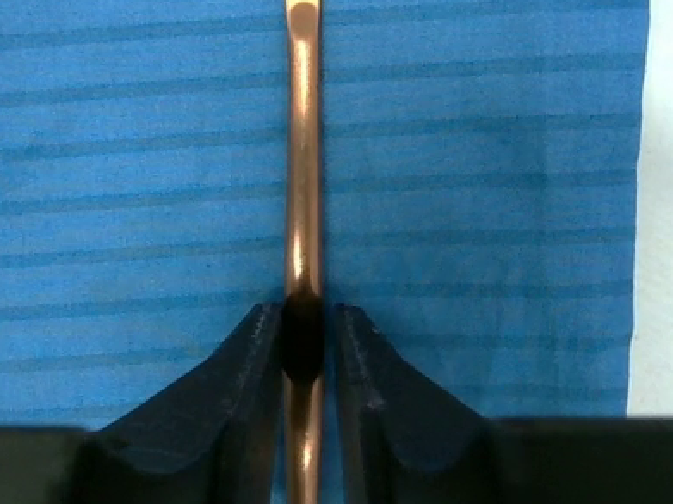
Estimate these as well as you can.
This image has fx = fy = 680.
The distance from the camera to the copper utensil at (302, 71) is 0.14 metres.
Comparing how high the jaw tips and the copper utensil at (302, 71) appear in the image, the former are lower.
